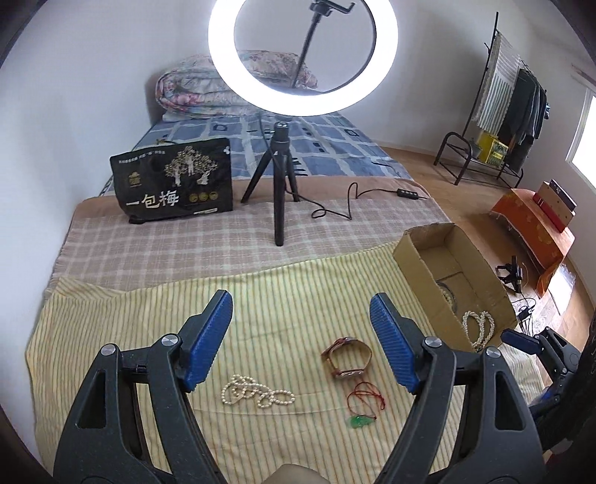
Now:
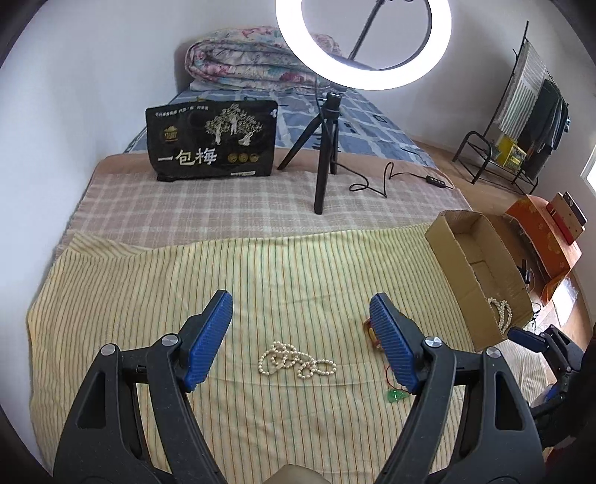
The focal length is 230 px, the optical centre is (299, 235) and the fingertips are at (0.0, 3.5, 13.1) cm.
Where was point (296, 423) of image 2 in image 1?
[259, 448]
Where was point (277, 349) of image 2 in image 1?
[237, 381]
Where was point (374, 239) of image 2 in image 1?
[335, 267]
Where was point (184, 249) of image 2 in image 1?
[153, 291]
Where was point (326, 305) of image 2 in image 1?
[283, 338]
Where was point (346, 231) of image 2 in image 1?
[304, 261]
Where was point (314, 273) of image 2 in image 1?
[272, 307]
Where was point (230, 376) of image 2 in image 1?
[197, 405]
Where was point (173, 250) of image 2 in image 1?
[143, 292]
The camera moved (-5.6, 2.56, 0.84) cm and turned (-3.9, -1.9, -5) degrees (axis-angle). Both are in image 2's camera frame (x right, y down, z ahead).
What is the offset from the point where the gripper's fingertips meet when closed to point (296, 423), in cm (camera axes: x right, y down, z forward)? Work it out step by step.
In image 1: (259, 448)
Lens distortion: too large to triangulate
Depth ≈ 18.0 cm
Right of the camera ≈ -0.3 cm
Down from the camera ≈ 19.8 cm
Offset = (right, down, depth) − fingertips = (-0.3, 19.8, 18.0) − (0.0, 3.5, 13.1) = (-0.3, 16.3, 4.9) cm
Between the fingers? no
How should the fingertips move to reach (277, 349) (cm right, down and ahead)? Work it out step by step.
In image 1: (237, 381)
Lens distortion: too large to triangulate
Depth ≈ 23.3 cm
Right of the camera ≈ -2.4 cm
Down from the camera ≈ 12.8 cm
Offset = (right, down, depth) − fingertips = (-2.4, 12.8, 23.3) − (0.0, 3.5, 13.1) = (-2.4, 9.3, 10.2) cm
Between the fingers? no
